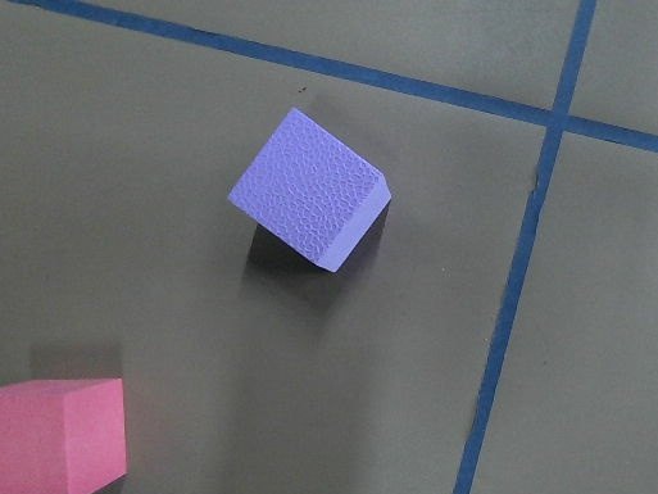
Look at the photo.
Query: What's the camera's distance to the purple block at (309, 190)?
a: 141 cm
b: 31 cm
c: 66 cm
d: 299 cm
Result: b
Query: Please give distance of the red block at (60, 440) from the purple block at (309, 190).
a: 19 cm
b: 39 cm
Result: a
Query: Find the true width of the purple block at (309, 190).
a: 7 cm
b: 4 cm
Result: a
